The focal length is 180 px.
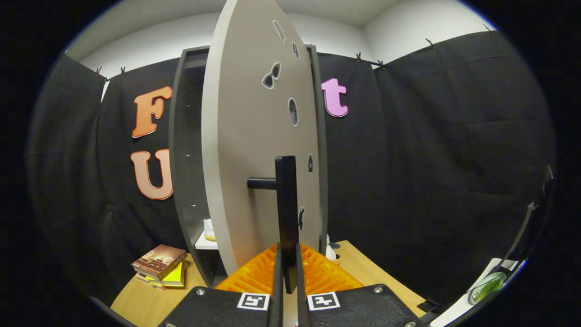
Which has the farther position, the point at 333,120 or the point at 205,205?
the point at 333,120

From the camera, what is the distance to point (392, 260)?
988mm

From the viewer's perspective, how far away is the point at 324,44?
139.4cm

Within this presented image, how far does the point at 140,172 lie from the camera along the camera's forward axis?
0.704m

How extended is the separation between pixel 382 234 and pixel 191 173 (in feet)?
3.951

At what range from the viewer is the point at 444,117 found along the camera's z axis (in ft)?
2.248

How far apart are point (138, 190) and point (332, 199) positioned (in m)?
1.046

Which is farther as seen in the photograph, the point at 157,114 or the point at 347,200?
the point at 347,200

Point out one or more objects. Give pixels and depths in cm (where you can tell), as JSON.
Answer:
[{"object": "shoe cabinet", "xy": [186, 145], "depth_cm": 42.0}, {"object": "table", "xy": [140, 303]}, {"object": "light-coloured shoe", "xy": [209, 231], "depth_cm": 41.0}, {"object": "dark stand", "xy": [530, 223]}, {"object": "black bar handle", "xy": [286, 212]}]

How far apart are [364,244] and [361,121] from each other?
0.894 meters

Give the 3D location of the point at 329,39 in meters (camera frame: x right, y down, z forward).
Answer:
(0.389, -1.427, 1.412)

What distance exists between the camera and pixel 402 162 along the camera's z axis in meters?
1.013

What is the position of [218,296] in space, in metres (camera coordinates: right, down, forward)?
(-0.034, 0.070, 0.058)

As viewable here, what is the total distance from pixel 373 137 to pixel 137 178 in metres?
1.351

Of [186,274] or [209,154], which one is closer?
[209,154]

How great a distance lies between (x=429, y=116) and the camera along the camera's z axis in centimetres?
78.4

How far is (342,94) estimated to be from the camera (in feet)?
3.254

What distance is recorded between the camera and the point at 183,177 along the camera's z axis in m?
0.386
